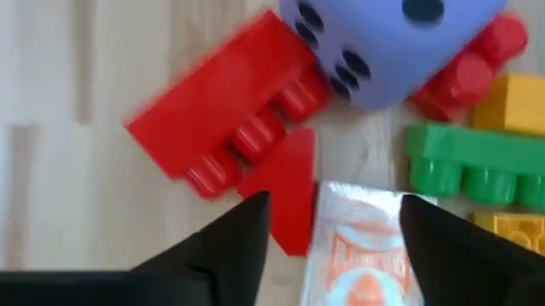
I'm aiming for the red brick at (224, 133): left or right from here? Answer: left
Can you tell me how I should move the hand, sideways, vertically and forward or back, to get to the white card at (358, 260)? Answer: right: 0.7 inches; down: 2.4 inches; forward: 1.9 inches
distance from camera to the red brick at (224, 133)? Answer: 6.5 inches
